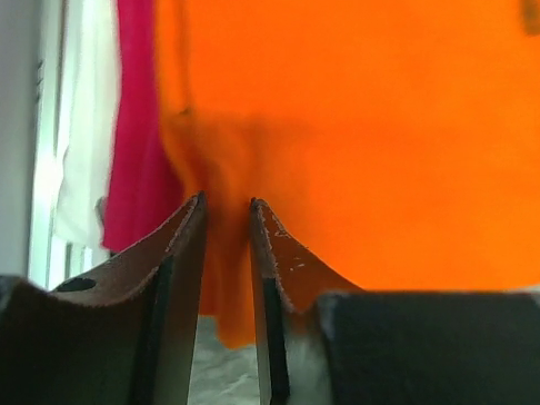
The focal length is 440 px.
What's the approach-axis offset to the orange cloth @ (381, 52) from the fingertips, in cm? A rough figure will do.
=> 6
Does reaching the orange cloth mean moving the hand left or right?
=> right
